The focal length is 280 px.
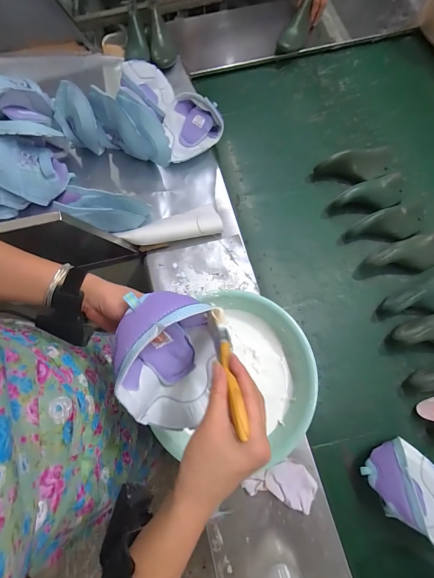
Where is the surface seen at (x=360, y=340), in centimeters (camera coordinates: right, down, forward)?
(33.7, 12.0, 65.2)

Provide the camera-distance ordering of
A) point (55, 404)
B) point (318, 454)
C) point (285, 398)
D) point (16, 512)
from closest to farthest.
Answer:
1. point (16, 512)
2. point (55, 404)
3. point (285, 398)
4. point (318, 454)

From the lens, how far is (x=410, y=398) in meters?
0.616

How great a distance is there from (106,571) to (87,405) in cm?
18.6

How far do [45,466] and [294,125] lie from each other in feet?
3.125

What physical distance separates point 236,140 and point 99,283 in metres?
0.650

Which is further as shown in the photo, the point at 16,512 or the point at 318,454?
the point at 318,454

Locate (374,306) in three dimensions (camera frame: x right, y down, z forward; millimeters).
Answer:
(383, 42, 676)

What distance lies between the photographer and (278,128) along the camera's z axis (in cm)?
82.6

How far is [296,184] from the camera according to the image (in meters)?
0.767

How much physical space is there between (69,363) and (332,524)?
1.869 feet

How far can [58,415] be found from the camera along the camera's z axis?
275 millimetres

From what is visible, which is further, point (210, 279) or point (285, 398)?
point (210, 279)

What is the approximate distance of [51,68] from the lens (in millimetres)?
799

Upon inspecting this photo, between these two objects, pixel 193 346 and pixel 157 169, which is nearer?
pixel 193 346

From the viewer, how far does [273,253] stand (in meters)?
0.710

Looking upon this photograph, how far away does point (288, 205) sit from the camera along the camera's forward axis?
746 mm

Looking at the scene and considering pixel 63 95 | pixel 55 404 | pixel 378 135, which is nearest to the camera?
pixel 55 404

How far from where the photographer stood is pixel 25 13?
2.425ft

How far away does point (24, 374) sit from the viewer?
259 mm

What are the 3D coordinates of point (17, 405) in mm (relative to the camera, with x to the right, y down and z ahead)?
(-172, 101, 241)

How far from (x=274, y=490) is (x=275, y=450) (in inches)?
4.54

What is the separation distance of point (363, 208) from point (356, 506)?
678 millimetres
